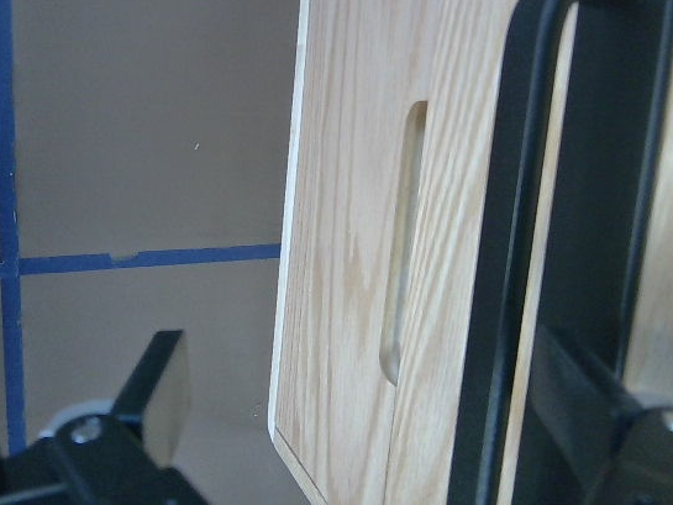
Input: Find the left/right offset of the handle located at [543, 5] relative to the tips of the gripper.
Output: Around 4.0 centimeters to the right.
